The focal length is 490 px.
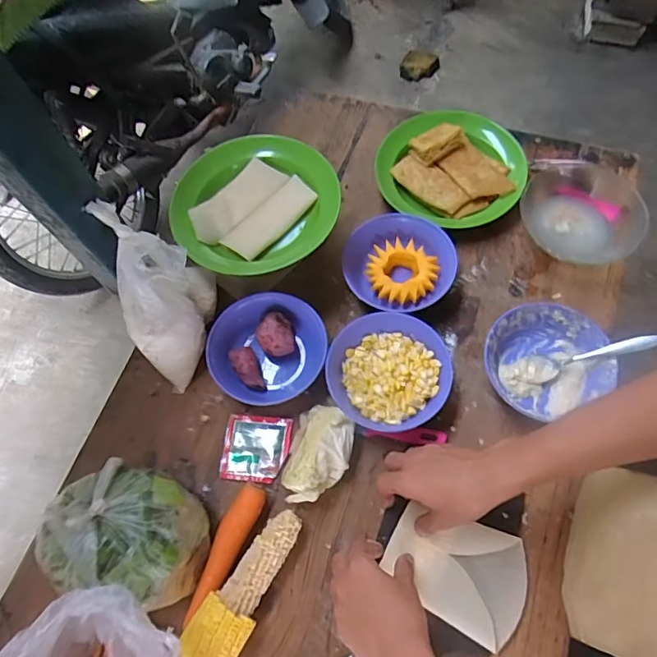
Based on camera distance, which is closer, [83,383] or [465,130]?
[465,130]

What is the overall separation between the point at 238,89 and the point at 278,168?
147.7cm

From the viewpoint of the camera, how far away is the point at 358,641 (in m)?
0.428

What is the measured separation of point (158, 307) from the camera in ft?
1.853

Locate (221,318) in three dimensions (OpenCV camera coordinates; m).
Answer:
(-0.142, -0.014, 0.655)

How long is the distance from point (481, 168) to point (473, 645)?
2.052 ft

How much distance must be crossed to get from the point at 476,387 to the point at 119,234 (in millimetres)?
461

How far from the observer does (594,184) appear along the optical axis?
28.85 inches

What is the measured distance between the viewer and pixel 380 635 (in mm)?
417

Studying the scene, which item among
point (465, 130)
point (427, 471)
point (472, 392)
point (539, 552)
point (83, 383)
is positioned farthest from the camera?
point (83, 383)

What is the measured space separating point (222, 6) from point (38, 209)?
197.0 centimetres

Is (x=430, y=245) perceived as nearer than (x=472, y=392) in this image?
No

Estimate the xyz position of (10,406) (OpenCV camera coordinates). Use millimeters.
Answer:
(-1122, 274, 1742)

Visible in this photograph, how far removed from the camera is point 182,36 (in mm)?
1824

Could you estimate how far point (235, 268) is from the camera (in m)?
0.601

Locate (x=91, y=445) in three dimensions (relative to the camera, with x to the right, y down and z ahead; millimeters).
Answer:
(-308, 152, 642)

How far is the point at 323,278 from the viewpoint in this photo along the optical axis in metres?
0.729

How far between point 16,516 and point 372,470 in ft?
4.806

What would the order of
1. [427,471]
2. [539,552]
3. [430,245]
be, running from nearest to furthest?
1. [427,471]
2. [539,552]
3. [430,245]

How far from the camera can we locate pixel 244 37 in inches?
85.17

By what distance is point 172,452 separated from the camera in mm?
633

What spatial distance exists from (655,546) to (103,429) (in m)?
0.616

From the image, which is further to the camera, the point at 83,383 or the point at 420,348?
the point at 83,383
